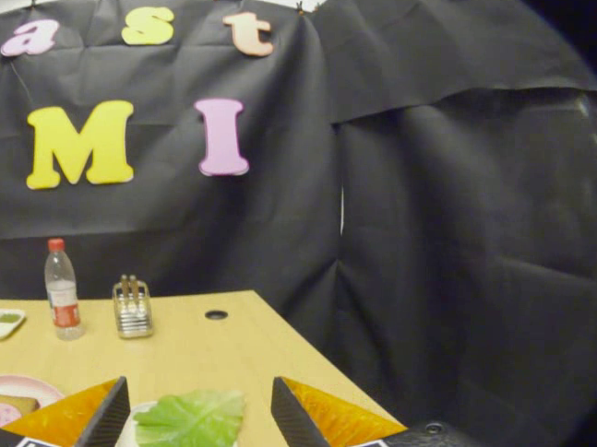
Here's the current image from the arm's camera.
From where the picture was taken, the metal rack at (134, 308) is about 19.8 inches away.
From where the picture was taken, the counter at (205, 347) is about 19.9 inches away.
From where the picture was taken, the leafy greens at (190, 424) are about 9.7 inches away.
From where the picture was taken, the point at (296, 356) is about 19.8 inches away.
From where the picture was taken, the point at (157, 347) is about 18.7 inches away.
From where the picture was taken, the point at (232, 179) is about 37.6 inches away.
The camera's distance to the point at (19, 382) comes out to 8.3 inches.
